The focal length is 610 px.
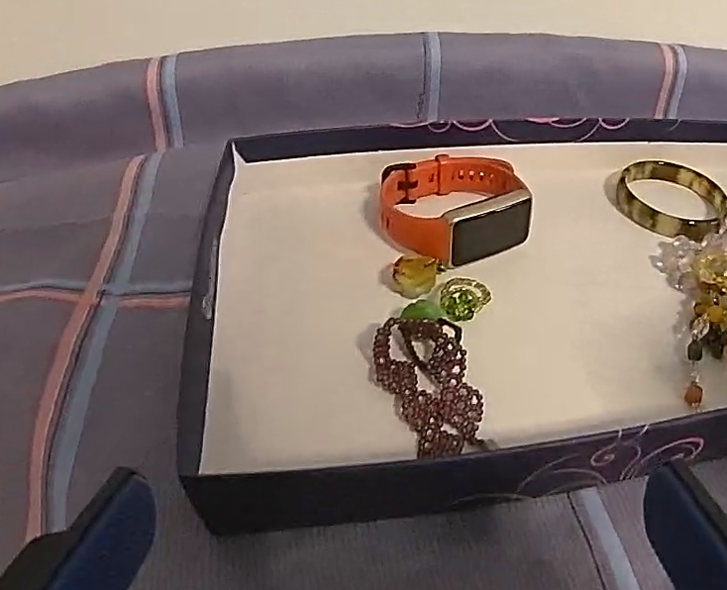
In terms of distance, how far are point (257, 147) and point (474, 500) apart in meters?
0.20

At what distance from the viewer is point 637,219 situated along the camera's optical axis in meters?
0.27

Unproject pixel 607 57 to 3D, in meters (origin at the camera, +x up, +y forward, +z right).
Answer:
(0.157, 0.356, 0.159)

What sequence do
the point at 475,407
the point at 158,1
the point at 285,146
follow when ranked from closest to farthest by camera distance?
the point at 475,407 → the point at 285,146 → the point at 158,1

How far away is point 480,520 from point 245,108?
0.28m

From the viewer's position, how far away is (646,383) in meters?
0.20

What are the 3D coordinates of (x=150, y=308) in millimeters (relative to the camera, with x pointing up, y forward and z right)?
(-5, 236, -87)

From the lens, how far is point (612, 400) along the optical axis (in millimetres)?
194

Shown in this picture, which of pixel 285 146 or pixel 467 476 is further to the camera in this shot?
pixel 285 146

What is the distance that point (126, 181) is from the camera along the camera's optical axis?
0.30 meters

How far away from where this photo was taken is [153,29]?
344mm

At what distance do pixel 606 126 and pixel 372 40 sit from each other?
0.500 ft

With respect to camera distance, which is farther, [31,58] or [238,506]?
[31,58]

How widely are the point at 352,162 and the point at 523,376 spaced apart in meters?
0.14

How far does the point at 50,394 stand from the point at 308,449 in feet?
0.32

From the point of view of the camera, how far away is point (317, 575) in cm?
15.4

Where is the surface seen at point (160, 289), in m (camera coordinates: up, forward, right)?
(0.002, 0.245, -0.085)

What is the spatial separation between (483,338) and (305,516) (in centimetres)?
9.6

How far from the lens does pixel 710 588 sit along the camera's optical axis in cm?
7.6

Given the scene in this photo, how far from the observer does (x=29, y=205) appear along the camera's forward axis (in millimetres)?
295

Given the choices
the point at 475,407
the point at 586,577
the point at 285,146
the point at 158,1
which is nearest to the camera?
the point at 586,577

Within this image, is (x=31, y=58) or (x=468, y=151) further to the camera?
(x=31, y=58)

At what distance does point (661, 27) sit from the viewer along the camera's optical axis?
0.36 m
